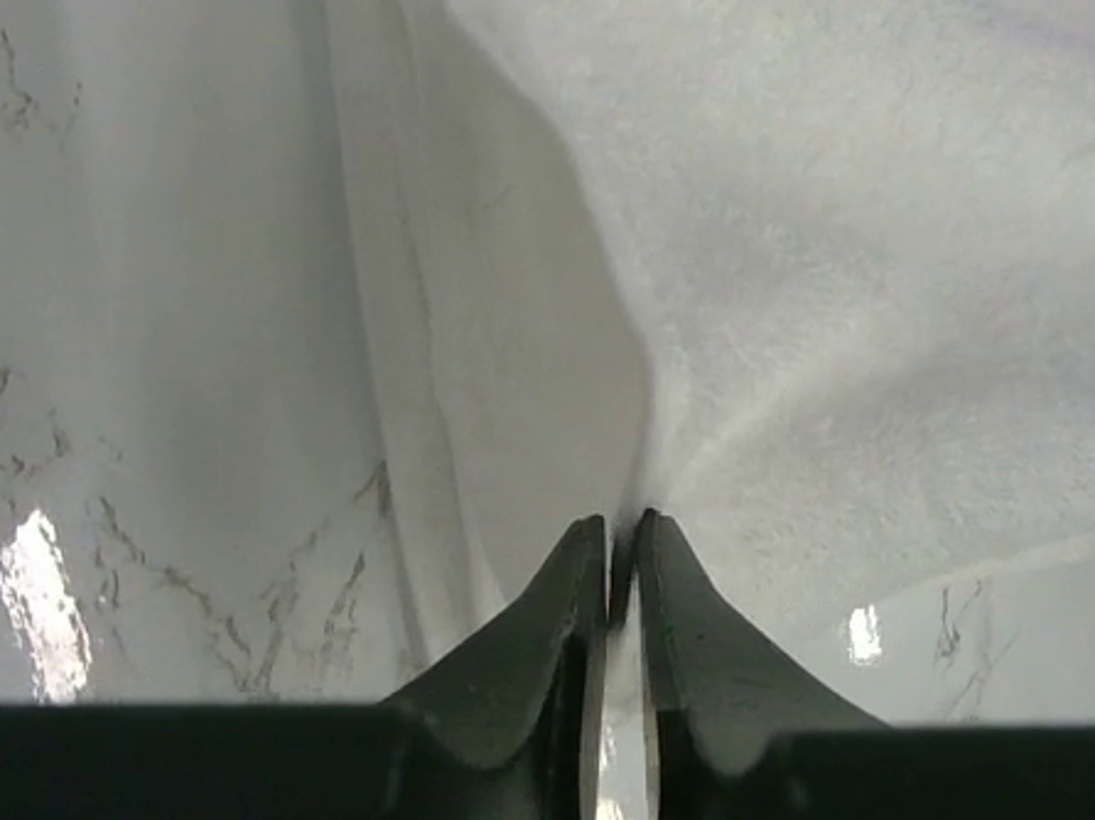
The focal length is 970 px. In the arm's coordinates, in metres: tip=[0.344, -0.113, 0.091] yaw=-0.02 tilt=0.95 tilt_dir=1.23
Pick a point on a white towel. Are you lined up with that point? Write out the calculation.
White towel: pixel (990, 153)
Going straight down, the gripper lands at: (483, 504)
Gap right in the picture ~ 0.147 m
Gap up in the picture ~ 0.096 m
Picture right, in the arm's axes = (cos(yaw), sin(yaw)) = (cos(-0.02), sin(-0.02)) = (1.000, -0.020)
Picture up, in the arm's axes = (-sin(yaw), cos(yaw)) = (0.020, 1.000)
Move = gap right * picture right + gap up * picture up = 0.147 * (1.000, -0.020) + 0.096 * (0.020, 1.000) = (0.149, 0.093) m
Goal = tip + move = (0.344, -0.113) + (0.149, 0.093) = (0.493, -0.020) m
Distance to move = sqrt(0.149**2 + 0.093**2) = 0.176 m
Lined up (within 0.02 m)? 0.176 >= 0.02, so no
